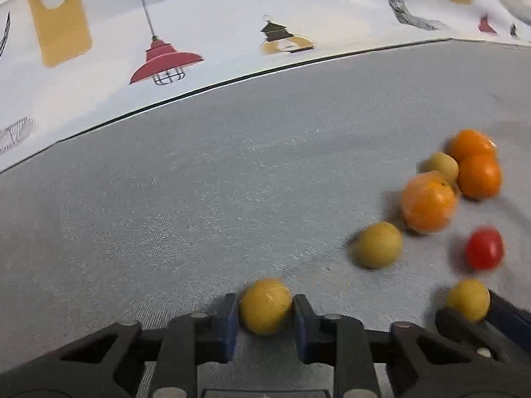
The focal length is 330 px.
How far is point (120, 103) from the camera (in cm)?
28.0
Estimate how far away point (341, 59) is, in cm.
32.1
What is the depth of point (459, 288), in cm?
16.5
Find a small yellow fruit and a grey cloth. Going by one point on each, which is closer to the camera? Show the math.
Small yellow fruit: pixel (265, 310), depth ≈ 14.4 cm
Grey cloth: pixel (147, 212), depth ≈ 20.5 cm
Depths: 14.4 < 20.5
Closer to the camera: small yellow fruit
